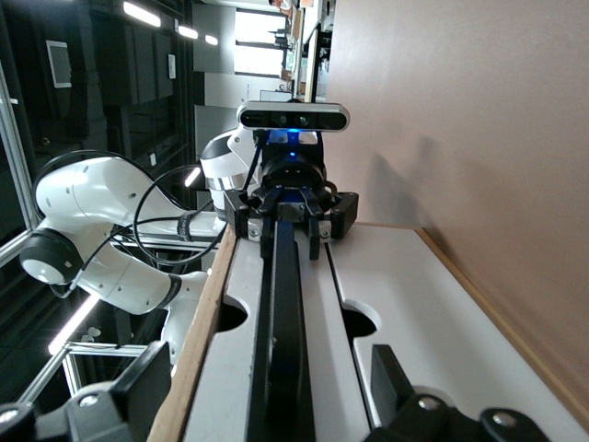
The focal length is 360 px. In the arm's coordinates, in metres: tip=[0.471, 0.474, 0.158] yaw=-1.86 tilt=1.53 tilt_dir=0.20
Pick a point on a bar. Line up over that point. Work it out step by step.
Bar: pixel (283, 304)
Spot straight below the gripper: right of the picture
Offset right in the picture ~ 0.014 m (measured in the arm's xy plane; from this camera angle, the point appears left of the landing spot)
Offset up in the picture ~ 0.018 m
Picture right, in the arm's axes = (cos(yaw), sin(yaw)) = (cos(-1.86), sin(-1.86)) = (-0.285, -0.958)
Picture up, in the arm's axes = (-sin(yaw), cos(yaw)) = (0.958, -0.285)
Move = offset right * picture right + offset up * picture up = 0.014 * (-0.285, -0.958) + 0.018 * (0.958, -0.285) = (0.013, -0.019) m
Target = tip + move = (0.471, 0.474) + (0.013, -0.019) = (0.484, 0.455) m
Length of the move = sqrt(0.013**2 + (-0.019)**2) = 0.023 m
Lined up already (within 0.02 m)? 0.023 >= 0.02, so no
